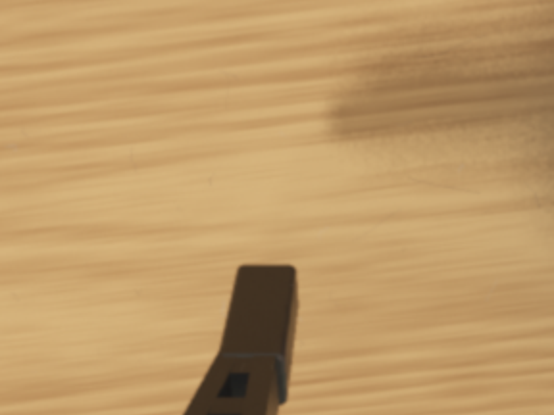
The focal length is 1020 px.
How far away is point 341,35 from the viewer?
20.5cm

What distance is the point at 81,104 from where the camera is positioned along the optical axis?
21.7 cm

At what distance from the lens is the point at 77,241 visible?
0.234 m

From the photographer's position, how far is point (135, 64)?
211 millimetres

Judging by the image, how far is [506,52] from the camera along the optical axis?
0.669 ft

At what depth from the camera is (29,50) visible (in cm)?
21.1

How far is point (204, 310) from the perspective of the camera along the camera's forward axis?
242mm
